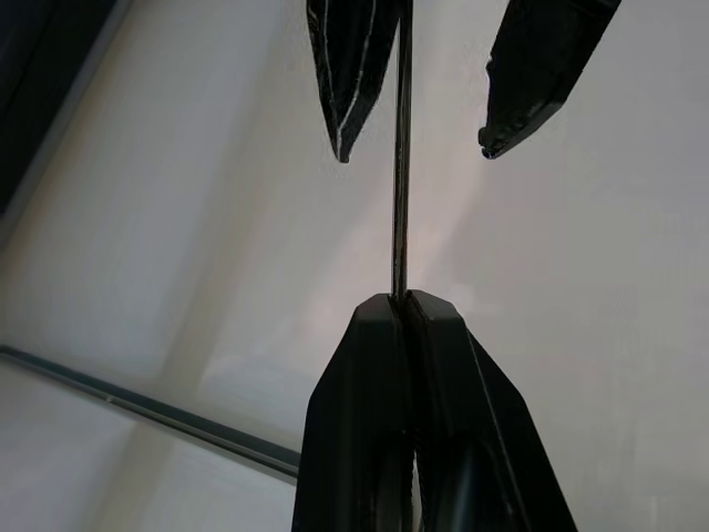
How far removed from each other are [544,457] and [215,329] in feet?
2.544

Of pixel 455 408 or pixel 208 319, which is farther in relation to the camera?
pixel 208 319

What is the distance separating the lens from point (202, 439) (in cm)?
74.6

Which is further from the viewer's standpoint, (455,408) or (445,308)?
(445,308)

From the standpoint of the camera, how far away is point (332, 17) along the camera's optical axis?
90mm

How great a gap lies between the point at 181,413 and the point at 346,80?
0.799 m

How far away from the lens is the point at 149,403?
790 mm

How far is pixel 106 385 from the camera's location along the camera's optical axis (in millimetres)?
827

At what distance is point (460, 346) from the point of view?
0.073 metres

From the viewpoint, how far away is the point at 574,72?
92 millimetres

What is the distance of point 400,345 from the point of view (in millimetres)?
75

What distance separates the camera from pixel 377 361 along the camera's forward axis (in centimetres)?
7.1

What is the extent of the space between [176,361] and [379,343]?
80.9cm

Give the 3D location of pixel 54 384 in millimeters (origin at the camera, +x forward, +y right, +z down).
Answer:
(852, -595, 228)

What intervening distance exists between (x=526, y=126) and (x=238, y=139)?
2.548 feet

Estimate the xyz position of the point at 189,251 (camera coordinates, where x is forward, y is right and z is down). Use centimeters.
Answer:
(81.5, -31.0, -3.4)
